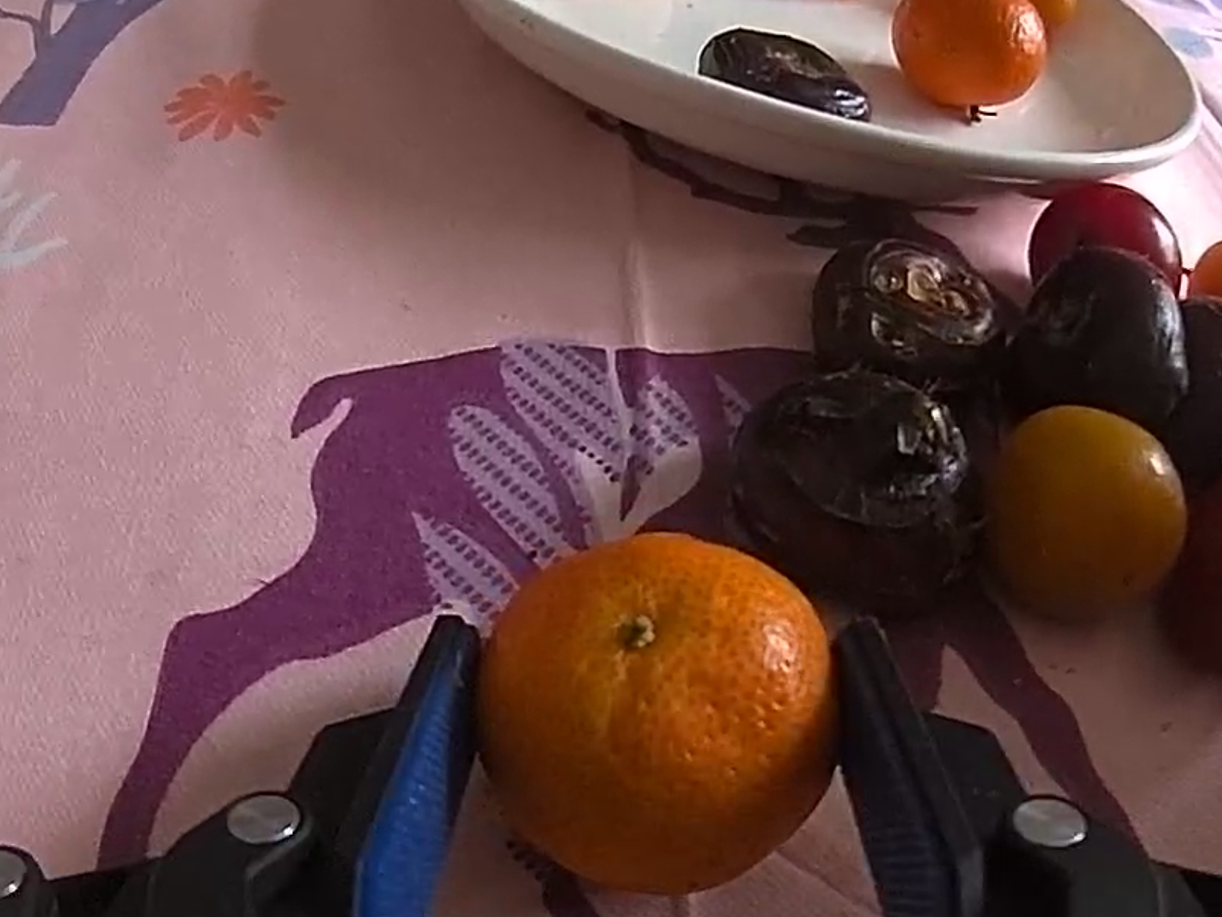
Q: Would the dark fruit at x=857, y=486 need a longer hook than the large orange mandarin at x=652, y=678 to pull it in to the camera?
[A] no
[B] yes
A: [B] yes
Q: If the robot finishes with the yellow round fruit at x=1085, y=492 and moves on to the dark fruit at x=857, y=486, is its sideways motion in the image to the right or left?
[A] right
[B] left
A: [B] left
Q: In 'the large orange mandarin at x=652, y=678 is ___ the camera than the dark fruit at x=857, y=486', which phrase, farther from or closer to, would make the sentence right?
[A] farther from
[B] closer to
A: [B] closer to
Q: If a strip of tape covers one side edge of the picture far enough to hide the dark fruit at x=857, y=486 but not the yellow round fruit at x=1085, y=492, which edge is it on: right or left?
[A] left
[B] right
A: [A] left
